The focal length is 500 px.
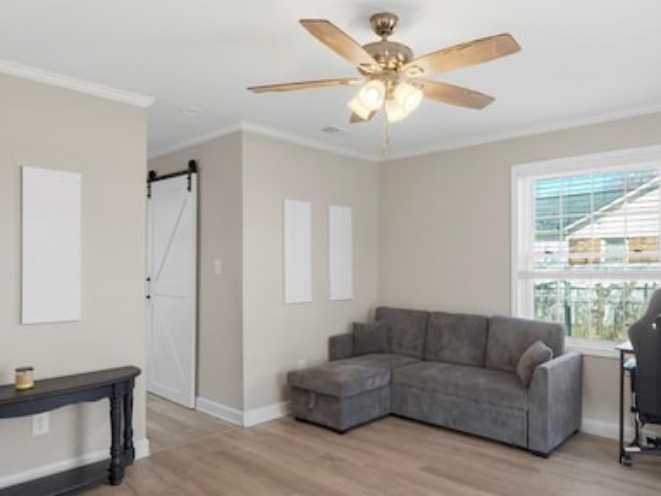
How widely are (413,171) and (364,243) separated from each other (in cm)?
95

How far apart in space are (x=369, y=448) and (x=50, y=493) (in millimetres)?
2061

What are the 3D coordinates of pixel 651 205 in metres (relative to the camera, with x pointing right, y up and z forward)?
(2.53, 0.33, 3.80)

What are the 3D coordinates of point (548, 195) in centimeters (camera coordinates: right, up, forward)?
(196, 47, 439)

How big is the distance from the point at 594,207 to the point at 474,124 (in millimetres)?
1236

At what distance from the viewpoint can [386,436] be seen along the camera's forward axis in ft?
13.2

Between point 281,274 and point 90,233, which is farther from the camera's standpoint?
point 281,274

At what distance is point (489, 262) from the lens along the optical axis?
4.67 meters

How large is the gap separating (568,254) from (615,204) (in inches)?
21.6

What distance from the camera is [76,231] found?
3.50 m

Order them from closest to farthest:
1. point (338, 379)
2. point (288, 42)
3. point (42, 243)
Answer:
point (288, 42) < point (42, 243) < point (338, 379)

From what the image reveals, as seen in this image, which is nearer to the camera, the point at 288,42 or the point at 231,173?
the point at 288,42

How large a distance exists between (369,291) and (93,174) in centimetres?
300

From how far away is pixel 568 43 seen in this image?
274cm

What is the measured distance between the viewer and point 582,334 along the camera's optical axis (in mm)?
4157

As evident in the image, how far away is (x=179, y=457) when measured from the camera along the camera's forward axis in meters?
3.71

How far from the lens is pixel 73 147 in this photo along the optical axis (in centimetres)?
353

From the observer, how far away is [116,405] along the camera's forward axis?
3.29m

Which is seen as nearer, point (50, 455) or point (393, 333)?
point (50, 455)

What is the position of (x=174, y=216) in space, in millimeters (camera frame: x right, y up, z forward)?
(-1543, 310, 5200)

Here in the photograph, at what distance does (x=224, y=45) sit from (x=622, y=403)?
11.5 ft

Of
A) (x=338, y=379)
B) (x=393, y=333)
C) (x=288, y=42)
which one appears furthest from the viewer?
(x=393, y=333)

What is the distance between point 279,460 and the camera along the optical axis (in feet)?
11.8
